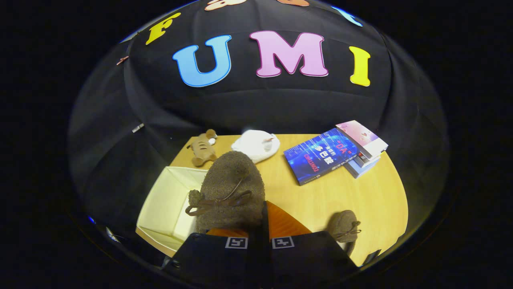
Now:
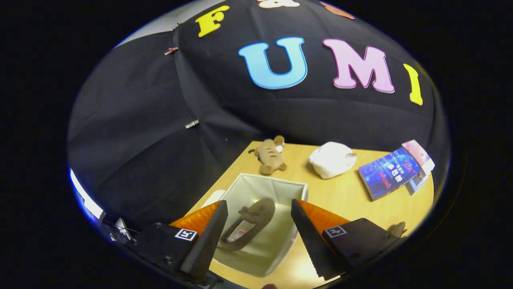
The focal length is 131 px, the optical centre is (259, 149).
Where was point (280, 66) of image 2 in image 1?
[207, 65]
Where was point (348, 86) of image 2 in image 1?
[272, 74]
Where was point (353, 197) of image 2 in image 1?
[278, 182]
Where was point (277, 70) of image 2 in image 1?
[204, 69]
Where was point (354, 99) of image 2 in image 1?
[280, 86]
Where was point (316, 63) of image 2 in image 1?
[241, 57]
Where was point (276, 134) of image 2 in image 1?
[209, 128]
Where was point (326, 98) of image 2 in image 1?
[252, 89]
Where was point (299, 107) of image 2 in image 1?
[225, 100]
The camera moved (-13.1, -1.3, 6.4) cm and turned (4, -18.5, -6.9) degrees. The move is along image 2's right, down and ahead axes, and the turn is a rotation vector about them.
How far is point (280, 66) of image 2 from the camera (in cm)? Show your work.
In image 1: (207, 65)
Lens distortion: too large to triangulate
Depth by eye ≈ 49.9 cm
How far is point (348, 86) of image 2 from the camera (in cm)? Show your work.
In image 1: (272, 74)
Lens distortion: too large to triangulate
Depth by eye ≈ 42.7 cm
